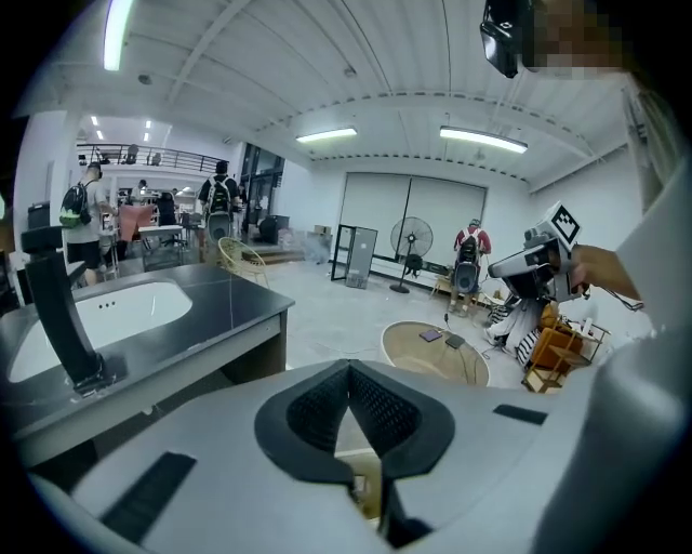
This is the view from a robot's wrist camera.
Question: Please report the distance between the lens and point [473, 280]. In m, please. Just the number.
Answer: 2.12

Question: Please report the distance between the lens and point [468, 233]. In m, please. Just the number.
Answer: 2.12

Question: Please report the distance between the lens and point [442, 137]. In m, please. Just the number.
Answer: 2.04

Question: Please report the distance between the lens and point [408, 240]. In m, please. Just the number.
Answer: 2.98

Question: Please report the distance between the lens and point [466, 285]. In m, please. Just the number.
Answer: 2.20

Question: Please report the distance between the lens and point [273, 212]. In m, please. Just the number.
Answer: 5.74

